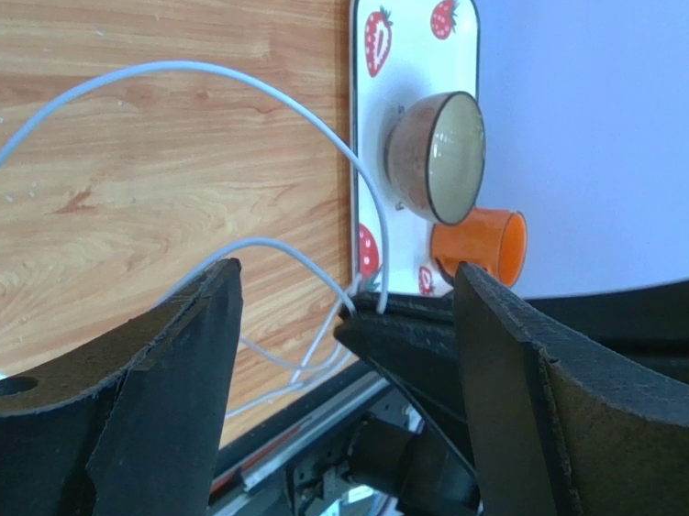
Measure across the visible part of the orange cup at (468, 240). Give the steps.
Actual size ≈ 11.1 cm
Edges: (430, 234), (526, 251)
Apparent size = sqrt((526 - 430)^2 + (251 - 234)^2) = 97 px
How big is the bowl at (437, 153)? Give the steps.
Actual size ≈ 11.9 cm
Edges: (435, 94), (435, 223)
Apparent size = 223 - 94 = 129 px
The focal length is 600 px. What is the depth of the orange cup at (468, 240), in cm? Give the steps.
Depth = focal length * actual size / apparent size = 600 * 11.1 / 97 = 68.7 cm
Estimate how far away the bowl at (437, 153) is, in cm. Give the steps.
Depth = focal length * actual size / apparent size = 600 * 11.9 / 129 = 55.3 cm
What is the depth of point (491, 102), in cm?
75.1
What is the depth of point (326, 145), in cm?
51.7
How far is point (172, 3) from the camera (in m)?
0.372
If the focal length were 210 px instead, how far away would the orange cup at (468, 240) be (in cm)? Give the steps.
Depth = focal length * actual size / apparent size = 210 * 11.1 / 97 = 24.0 cm
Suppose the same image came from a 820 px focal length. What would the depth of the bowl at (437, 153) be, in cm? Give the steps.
Depth = focal length * actual size / apparent size = 820 * 11.9 / 129 = 75.6 cm
